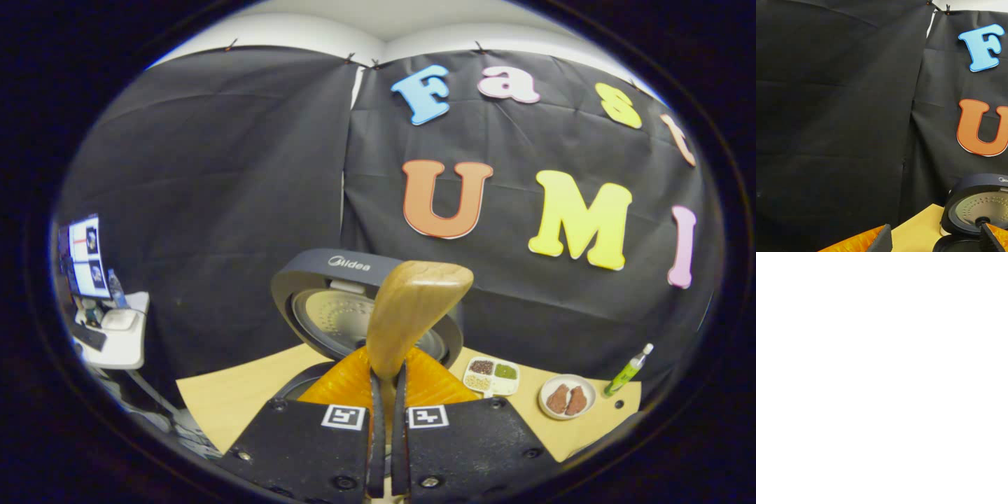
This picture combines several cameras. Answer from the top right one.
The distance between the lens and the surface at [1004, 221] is 34.1 cm.
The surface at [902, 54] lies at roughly 91.6 cm from the camera.
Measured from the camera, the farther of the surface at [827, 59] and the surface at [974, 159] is the surface at [974, 159].
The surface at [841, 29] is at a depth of 69.9 cm.
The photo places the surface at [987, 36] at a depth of 85.3 cm.
